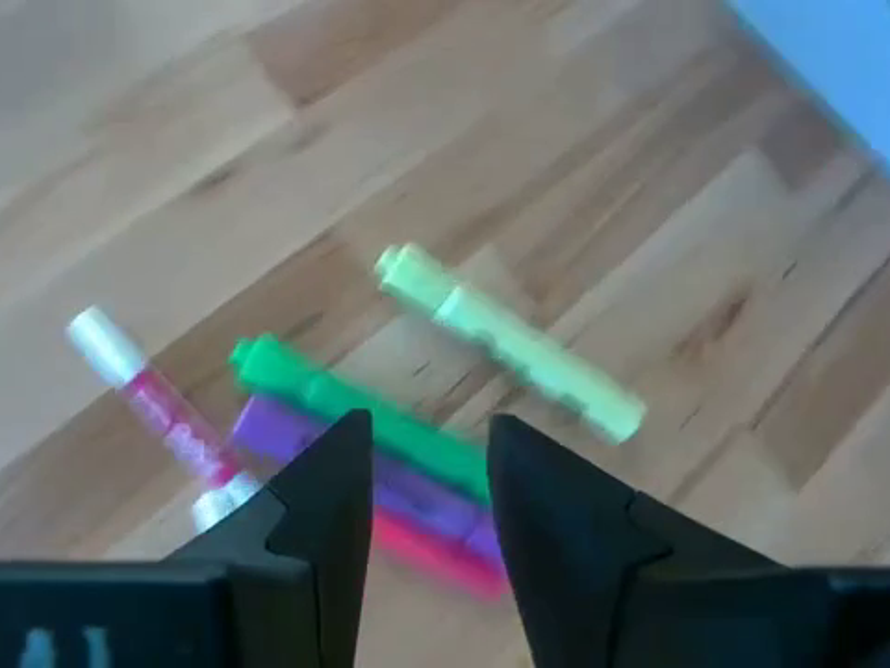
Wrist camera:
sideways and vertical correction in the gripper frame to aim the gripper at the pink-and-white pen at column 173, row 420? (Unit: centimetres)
The gripper should go 9 centimetres to the left and 4 centimetres down.
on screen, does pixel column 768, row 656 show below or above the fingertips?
In the picture, pixel column 768, row 656 is below the fingertips.
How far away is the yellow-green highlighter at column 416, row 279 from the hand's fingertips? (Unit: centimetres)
The yellow-green highlighter at column 416, row 279 is 13 centimetres away.
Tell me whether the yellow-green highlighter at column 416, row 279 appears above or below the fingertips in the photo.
The yellow-green highlighter at column 416, row 279 appears above the fingertips in the photo.
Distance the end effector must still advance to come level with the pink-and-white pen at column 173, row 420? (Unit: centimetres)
Roughly 9 centimetres.
